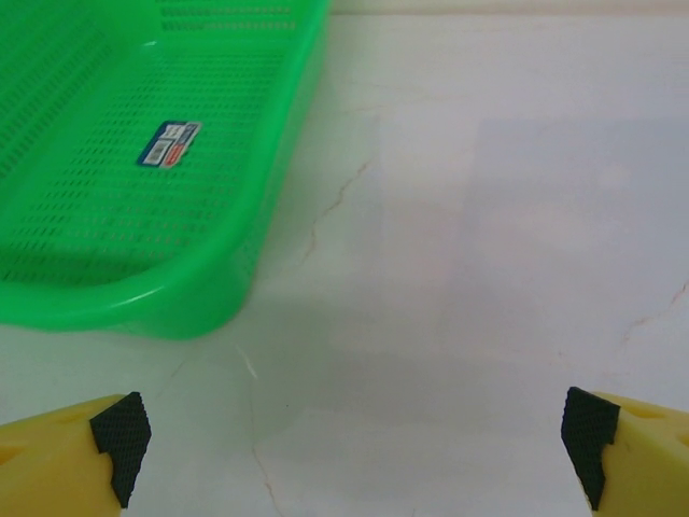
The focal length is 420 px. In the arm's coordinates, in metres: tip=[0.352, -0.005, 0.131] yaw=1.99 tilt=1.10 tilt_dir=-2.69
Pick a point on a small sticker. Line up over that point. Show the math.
Small sticker: at (170, 144)
Going straight down, the gripper lands at: (367, 497)
Offset right in the image ≈ -0.146 m
Offset up in the image ≈ 0.244 m
Image right, in the arm's axes = (cos(yaw), sin(yaw)) = (cos(1.99), sin(1.99)) = (-0.407, 0.913)
Image up, in the arm's axes = (-sin(yaw), cos(yaw)) = (-0.913, -0.407)
Move = offset right × image right + offset up × image up = -0.146 × (-0.407, 0.913) + 0.244 × (-0.913, -0.407) = (-0.163, -0.233) m
Goal = tip + move = (0.352, -0.005) + (-0.163, -0.233) = (0.189, -0.238) m
Distance to move = √((-0.163)² + (-0.233)²) = 0.284 m
Already lined up (within 0.02 m)? 0.284 ≥ 0.02, so no
